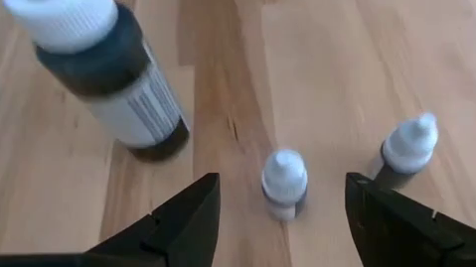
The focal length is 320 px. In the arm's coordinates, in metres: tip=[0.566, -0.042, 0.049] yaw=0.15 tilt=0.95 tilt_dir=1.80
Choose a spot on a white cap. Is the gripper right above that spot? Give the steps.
White cap: at (410, 142)
Spot straight below the gripper: (286, 191)
Gap right in the image ≈ 0.046 m
Gap up in the image ≈ 0.016 m
Image right, in the arm's axes = (cos(yaw), sin(yaw)) = (cos(0.15), sin(0.15)) = (0.989, 0.149)
Image up, in the arm's axes = (-sin(yaw), cos(yaw)) = (-0.149, 0.989)
Move = gap right × image right + gap up × image up = 0.046 × (0.989, 0.149) + 0.016 × (-0.149, 0.989) = (0.043, 0.023) m
Target = tip + move = (0.566, -0.042) + (0.043, 0.023) = (0.609, -0.019) m
Distance to move = √(0.043² + 0.023²) = 0.049 m
Lined up (within 0.02 m)? 0.049 ≥ 0.02, so no
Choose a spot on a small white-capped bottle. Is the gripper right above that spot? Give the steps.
Small white-capped bottle: at (284, 174)
Spot straight below the gripper: (286, 191)
Gap right in the image ≈ 0.000 m
Gap up in the image ≈ 0.004 m
Image right, in the arm's axes = (cos(yaw), sin(yaw)) = (cos(0.15), sin(0.15)) = (0.989, 0.149)
Image up, in the arm's axes = (-sin(yaw), cos(yaw)) = (-0.149, 0.989)
Move = gap right × image right + gap up × image up = 0.000 × (0.989, 0.149) + 0.004 × (-0.149, 0.989) = (-0.001, 0.004) m
Target = tip + move = (0.566, -0.042) + (-0.001, 0.004) = (0.565, -0.038) m
Distance to move = √((-0.001)² + 0.004²) = 0.004 m
Lined up (within 0.02 m)? 0.004 < 0.02, so yes
